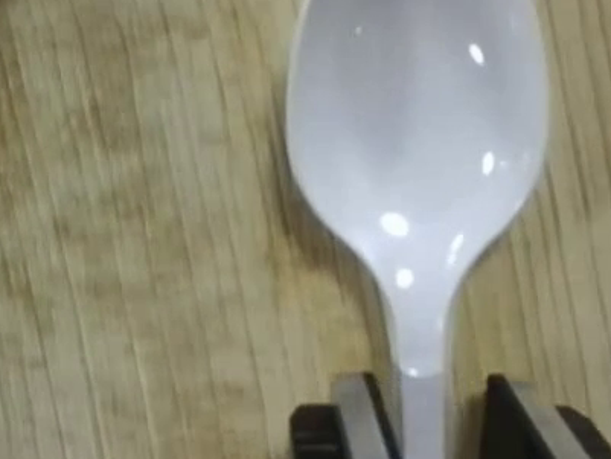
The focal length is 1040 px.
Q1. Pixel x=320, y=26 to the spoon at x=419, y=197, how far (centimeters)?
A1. 3.2

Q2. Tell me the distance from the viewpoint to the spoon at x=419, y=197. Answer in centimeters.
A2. 17.3

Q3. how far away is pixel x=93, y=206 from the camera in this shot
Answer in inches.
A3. 7.0

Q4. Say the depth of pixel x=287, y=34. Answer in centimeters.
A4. 16.9

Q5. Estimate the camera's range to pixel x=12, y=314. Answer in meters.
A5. 0.184

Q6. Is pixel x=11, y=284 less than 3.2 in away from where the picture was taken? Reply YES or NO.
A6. NO

